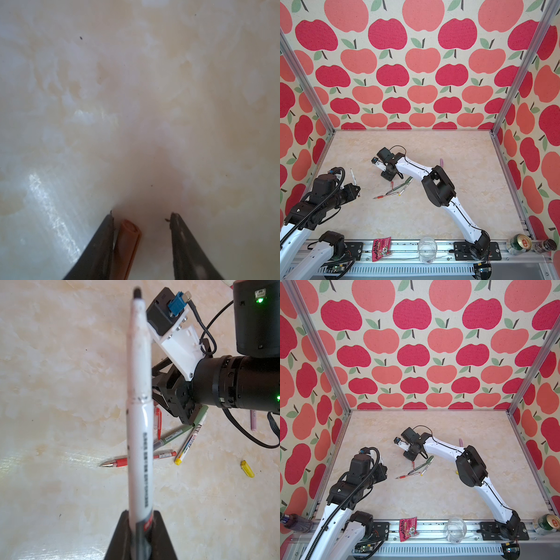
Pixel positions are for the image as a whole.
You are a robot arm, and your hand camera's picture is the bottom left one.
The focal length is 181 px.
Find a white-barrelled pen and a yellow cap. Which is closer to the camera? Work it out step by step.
White-barrelled pen: pixel (138, 425), depth ≈ 6.7 cm
Yellow cap: pixel (247, 468), depth ≈ 40.8 cm
Comparison: 6.7 < 40.8
Closer: white-barrelled pen
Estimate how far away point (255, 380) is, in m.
0.181
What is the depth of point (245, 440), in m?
0.437
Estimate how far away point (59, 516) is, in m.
0.226
